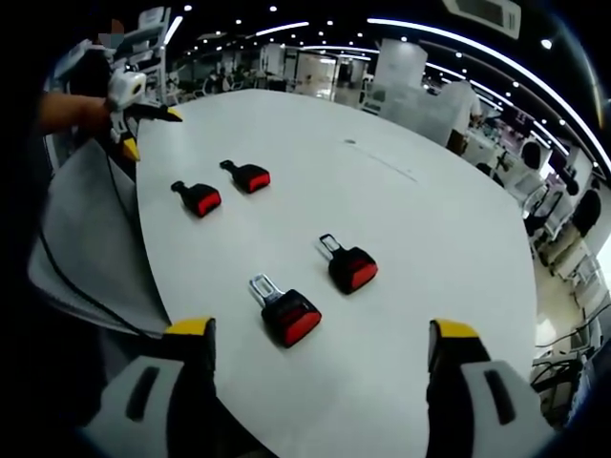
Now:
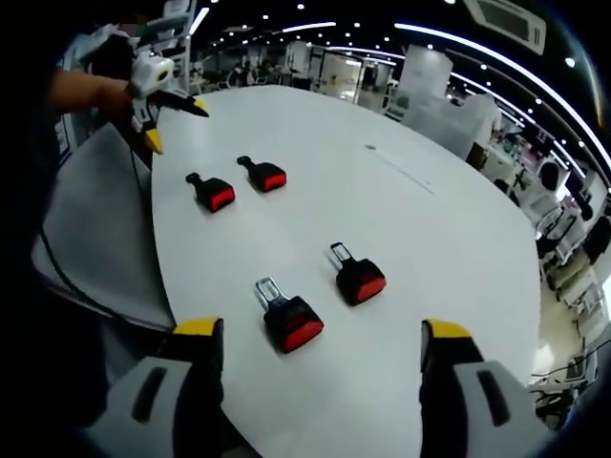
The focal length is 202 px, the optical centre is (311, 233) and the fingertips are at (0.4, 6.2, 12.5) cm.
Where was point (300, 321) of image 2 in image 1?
[297, 313]
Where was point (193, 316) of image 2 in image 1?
[186, 316]
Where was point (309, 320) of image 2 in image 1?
[307, 311]
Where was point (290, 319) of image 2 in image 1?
[287, 312]
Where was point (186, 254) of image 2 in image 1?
[177, 259]
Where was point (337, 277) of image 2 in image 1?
[329, 267]
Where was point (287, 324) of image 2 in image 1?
[285, 318]
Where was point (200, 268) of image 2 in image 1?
[193, 272]
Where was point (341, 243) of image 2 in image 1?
[329, 235]
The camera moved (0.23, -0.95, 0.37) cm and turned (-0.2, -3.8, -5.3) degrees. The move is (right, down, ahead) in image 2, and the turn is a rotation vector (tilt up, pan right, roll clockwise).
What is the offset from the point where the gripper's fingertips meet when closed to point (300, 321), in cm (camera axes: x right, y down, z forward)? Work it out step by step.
Match in image 1: (297, 313)
Lens distortion: too large to triangulate
Depth by eye ≈ 18.6 cm
Right of the camera ≈ -1.1 cm
Down from the camera ≈ 8.7 cm
Offset = (right, down, depth) − fingertips = (-1.1, 8.7, 18.6) − (0.4, 6.2, 12.5) = (-1.5, 2.5, 6.1) cm
Would the fingertips close on that exact spot? no
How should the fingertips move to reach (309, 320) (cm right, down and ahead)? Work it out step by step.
Match in image 1: (307, 311)
Lens distortion: too large to triangulate
Depth by eye ≈ 18.9 cm
Right of the camera ≈ -0.2 cm
Down from the camera ≈ 8.7 cm
Offset = (right, down, depth) − fingertips = (-0.2, 8.7, 18.9) − (0.4, 6.2, 12.5) = (-0.6, 2.5, 6.4) cm
Would the fingertips close on that exact spot? no
